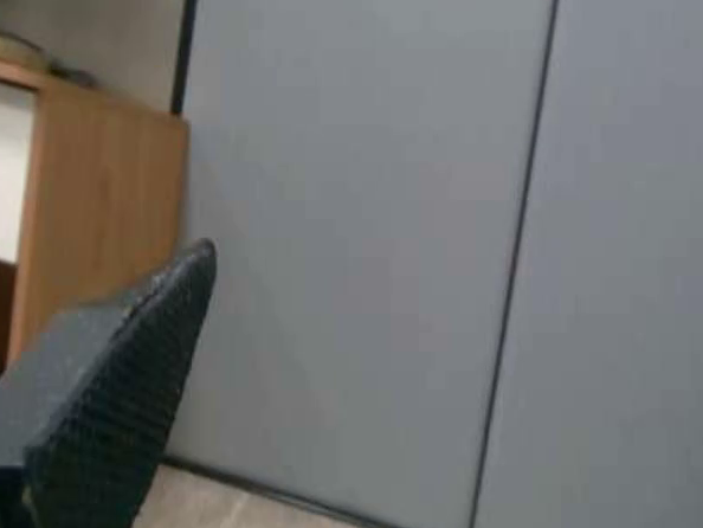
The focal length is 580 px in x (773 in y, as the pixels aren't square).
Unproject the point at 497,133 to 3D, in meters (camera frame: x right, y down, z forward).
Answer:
(0.219, -0.147, 0.839)

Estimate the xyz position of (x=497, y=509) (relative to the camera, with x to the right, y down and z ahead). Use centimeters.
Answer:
(23.3, 29.3, 89.7)

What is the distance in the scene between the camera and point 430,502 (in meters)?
0.926

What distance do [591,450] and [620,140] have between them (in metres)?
0.354

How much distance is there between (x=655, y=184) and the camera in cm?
78.2

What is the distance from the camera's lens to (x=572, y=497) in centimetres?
86.2

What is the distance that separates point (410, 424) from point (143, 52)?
0.632 meters

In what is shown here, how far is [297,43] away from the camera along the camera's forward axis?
35.88 inches

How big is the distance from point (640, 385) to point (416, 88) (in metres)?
0.477

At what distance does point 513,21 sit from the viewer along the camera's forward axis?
817 mm

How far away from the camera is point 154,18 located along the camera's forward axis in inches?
38.41

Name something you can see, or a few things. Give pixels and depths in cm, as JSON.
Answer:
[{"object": "grey panel wall", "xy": [384, 116], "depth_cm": 88.5}]

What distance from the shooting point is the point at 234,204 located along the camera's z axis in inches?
38.04

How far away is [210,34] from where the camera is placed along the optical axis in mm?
951

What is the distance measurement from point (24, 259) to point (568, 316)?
0.711 metres
